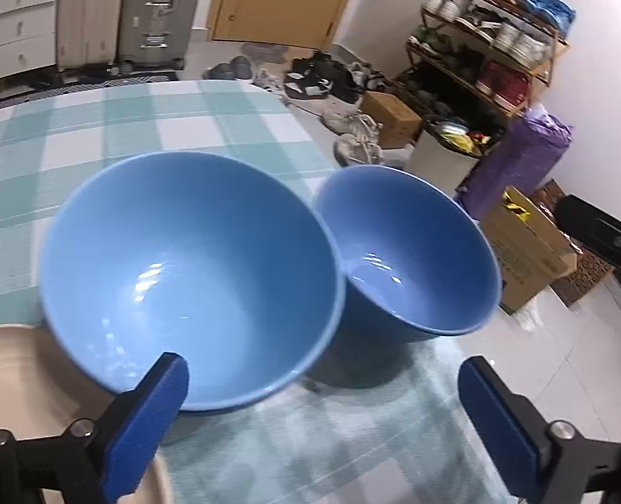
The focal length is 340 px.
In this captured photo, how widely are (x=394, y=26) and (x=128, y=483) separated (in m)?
2.75

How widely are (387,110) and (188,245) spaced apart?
1653mm

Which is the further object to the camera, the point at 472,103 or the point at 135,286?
the point at 472,103

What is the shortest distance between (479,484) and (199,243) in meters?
0.38

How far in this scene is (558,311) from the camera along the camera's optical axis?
1467mm

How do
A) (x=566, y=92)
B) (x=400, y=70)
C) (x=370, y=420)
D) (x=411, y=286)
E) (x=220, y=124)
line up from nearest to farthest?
(x=370, y=420) → (x=411, y=286) → (x=220, y=124) → (x=566, y=92) → (x=400, y=70)

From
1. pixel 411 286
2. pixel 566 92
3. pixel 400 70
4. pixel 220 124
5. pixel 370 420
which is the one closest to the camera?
pixel 370 420

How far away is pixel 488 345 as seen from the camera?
45.81 inches

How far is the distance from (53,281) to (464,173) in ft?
5.12

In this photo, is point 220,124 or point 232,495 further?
point 220,124

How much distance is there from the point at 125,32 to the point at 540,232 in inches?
86.61

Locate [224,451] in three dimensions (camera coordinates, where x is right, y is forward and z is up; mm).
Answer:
(-72, 238, -162)

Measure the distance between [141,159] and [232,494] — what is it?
10.82 inches

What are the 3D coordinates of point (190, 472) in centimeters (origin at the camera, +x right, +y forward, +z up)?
(-9.7, 21.9, -17.5)

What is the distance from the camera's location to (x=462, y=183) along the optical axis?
5.371ft

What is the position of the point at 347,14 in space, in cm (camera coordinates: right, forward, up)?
(30.1, 242.3, 206.5)

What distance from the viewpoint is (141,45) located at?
1419mm

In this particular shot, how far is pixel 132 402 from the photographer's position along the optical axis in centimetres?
8.1

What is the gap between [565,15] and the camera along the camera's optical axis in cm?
97.8

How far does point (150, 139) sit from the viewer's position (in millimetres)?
432

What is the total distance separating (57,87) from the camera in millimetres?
1274

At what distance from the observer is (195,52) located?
198.0 centimetres

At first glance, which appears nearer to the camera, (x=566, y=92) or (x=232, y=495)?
(x=232, y=495)
